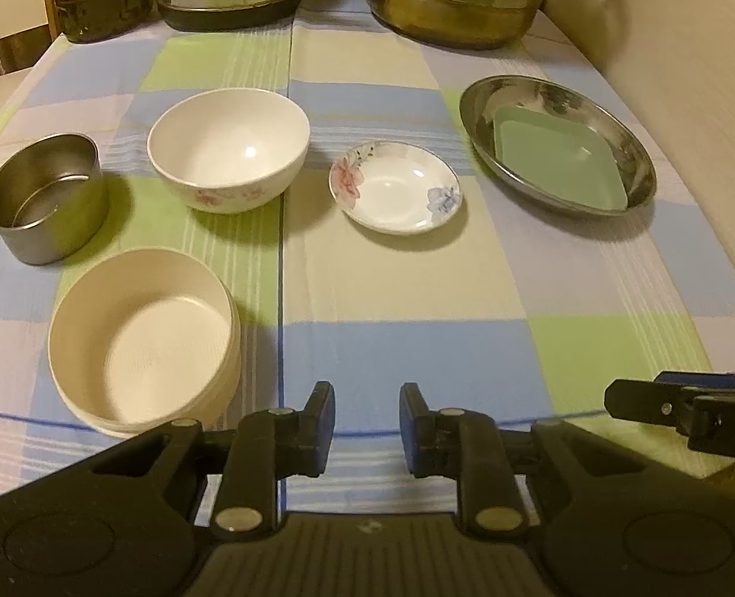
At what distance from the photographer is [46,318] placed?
0.264m

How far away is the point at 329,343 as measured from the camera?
283 mm

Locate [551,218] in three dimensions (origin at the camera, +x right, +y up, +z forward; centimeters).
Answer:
(16.1, 6.9, 36.3)

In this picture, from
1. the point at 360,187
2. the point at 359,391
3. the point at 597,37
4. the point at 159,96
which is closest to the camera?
the point at 359,391

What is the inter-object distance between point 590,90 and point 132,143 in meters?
0.572

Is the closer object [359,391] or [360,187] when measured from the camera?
[359,391]

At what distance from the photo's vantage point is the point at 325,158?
37.5cm

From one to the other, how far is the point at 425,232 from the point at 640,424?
219 millimetres

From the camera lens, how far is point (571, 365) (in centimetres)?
28.7

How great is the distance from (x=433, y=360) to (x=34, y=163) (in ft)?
1.242

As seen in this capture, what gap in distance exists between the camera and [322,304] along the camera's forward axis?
0.298 m

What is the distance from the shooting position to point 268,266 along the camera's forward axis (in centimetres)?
31.1

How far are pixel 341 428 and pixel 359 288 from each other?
0.324 ft

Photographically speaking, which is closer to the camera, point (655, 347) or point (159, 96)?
point (655, 347)

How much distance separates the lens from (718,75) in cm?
34.5

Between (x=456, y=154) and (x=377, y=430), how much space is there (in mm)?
265

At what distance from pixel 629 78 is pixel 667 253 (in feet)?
1.057

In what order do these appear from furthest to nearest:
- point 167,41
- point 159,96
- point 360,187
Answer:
point 167,41
point 159,96
point 360,187

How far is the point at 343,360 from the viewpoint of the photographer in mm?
278

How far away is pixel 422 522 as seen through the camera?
6.1 cm

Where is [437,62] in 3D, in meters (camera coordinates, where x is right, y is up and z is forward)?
(0.087, 0.292, 0.492)

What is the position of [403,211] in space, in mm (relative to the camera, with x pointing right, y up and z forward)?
(28, 69, 347)

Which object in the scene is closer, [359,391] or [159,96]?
[359,391]
